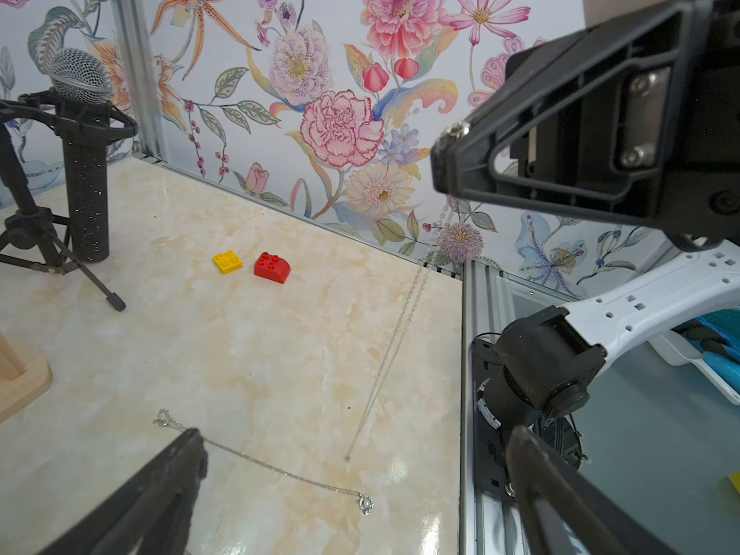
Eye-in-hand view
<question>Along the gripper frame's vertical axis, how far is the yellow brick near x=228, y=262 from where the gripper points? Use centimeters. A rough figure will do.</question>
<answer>12 down</answer>
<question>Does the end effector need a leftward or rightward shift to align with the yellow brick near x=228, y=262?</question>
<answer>left</answer>
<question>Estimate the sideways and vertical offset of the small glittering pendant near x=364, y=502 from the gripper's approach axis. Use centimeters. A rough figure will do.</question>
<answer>1 to the right, then 23 down</answer>
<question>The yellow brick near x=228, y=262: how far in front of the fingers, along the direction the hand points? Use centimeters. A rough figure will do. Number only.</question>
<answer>36</answer>
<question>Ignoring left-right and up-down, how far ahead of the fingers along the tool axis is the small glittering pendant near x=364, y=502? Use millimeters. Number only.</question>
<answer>111</answer>
